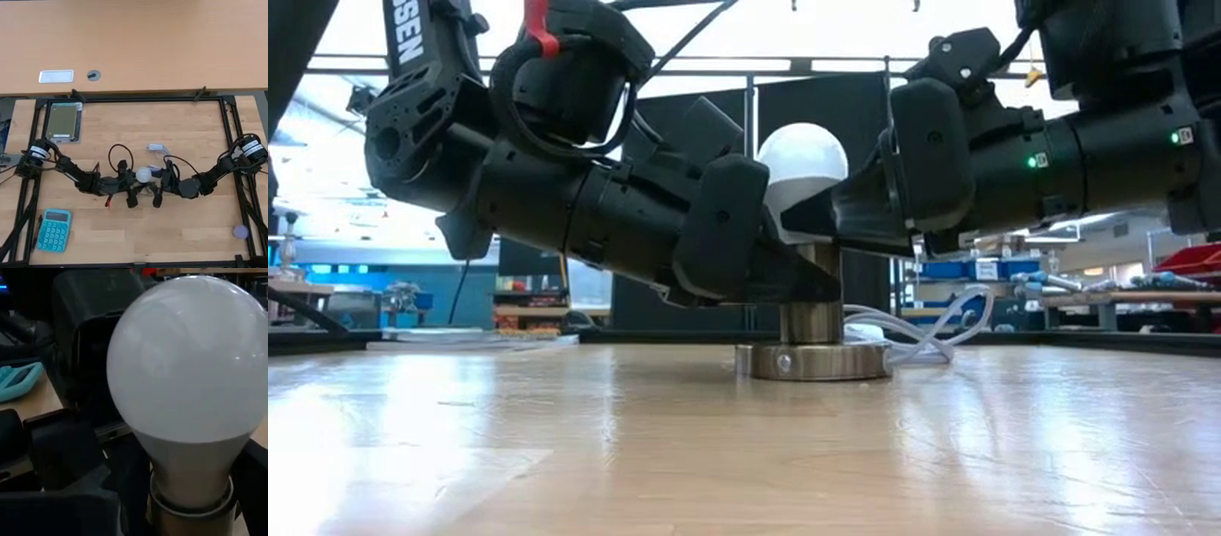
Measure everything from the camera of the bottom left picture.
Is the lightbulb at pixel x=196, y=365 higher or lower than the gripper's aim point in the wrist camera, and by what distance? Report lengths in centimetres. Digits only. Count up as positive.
4.4
